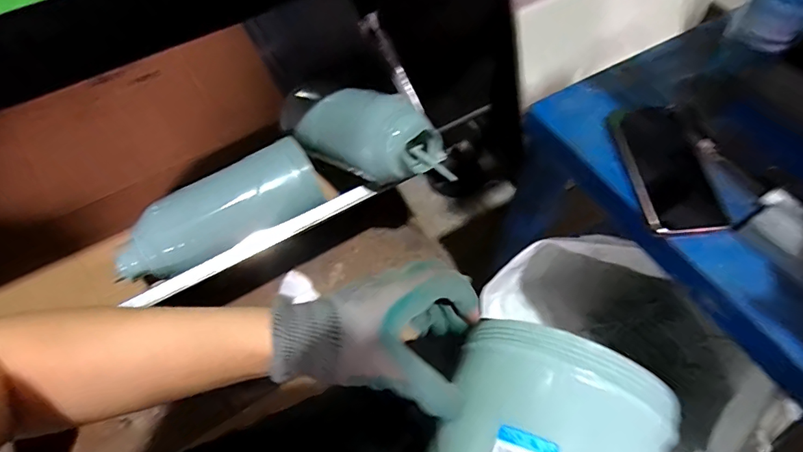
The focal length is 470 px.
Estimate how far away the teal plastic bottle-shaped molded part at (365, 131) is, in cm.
80.1
